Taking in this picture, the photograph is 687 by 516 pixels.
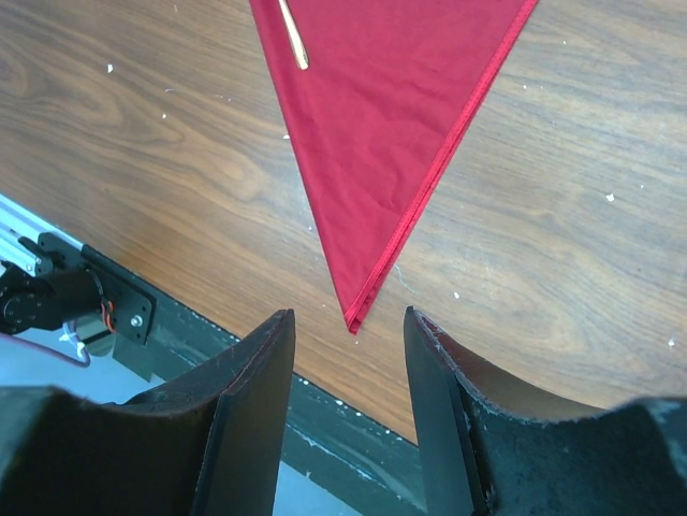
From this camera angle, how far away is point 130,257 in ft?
1.684

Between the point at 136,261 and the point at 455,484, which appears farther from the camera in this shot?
the point at 136,261

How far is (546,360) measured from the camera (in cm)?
35.9

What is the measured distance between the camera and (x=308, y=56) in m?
0.373

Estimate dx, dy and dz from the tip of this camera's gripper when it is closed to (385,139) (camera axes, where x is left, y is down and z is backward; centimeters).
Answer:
(-3.1, -12.6, -21.5)

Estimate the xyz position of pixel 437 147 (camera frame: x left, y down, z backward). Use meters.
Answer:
(-0.071, -0.097, -0.351)

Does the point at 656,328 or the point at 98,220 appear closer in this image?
the point at 656,328

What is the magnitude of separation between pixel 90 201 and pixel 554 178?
1.695ft

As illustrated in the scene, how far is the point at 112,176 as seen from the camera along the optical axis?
1.622 ft

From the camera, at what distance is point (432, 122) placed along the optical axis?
1.141 feet

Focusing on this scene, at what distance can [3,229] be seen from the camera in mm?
588

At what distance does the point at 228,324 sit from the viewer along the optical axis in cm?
47.9

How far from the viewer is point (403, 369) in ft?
1.348

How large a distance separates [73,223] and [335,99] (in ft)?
1.285

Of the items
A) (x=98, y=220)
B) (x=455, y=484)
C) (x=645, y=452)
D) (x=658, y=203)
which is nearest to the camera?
(x=645, y=452)

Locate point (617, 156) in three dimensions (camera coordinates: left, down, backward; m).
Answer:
(-0.195, -0.079, -0.306)

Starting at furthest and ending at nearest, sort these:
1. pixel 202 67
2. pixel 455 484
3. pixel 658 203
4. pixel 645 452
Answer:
pixel 202 67 → pixel 658 203 → pixel 455 484 → pixel 645 452

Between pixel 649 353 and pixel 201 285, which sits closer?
pixel 649 353

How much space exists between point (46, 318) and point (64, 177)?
0.183 m

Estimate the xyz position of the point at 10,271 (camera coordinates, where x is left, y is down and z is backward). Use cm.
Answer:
(34.2, 0.7, -41.7)

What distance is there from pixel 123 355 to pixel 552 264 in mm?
520

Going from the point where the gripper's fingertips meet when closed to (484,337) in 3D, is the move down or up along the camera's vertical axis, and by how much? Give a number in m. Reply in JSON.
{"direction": "down", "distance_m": 0.046}

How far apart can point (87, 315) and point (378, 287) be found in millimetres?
383

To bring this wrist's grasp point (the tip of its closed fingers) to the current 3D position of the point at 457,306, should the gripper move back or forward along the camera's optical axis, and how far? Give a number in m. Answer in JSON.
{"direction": "forward", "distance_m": 0.227}

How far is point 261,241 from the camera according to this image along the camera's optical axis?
17.22 inches

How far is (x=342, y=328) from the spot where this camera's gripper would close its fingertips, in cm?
28.0

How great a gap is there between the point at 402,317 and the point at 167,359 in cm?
30.8
